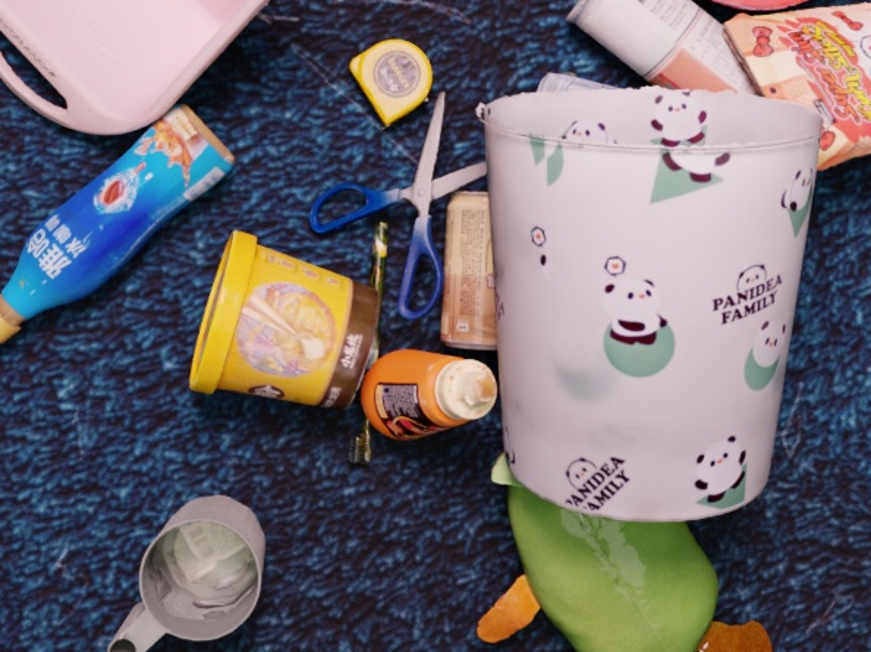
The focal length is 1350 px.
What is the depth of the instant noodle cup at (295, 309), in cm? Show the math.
Endpoints: (206, 304), (376, 354)
True size ≈ 12.9 cm
Size in the image = √((376 - 206)² + (354 - 304)²) = 177 px
Depth = focal length × true size / size in the image = 1350 × 12.9 / 177 = 98.4 cm
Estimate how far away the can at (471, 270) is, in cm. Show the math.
Endpoints: (468, 191), (468, 349)
True size ≈ 11.9 cm
Size in the image = 349 - 191 = 158 px
Depth = focal length × true size / size in the image = 1350 × 11.9 / 158 = 101.7 cm
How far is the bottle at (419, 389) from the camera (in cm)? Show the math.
Endpoints: (359, 395), (497, 395)
True size ≈ 9.8 cm
Size in the image = 497 - 359 = 138 px
Depth = focal length × true size / size in the image = 1350 × 9.8 / 138 = 95.9 cm
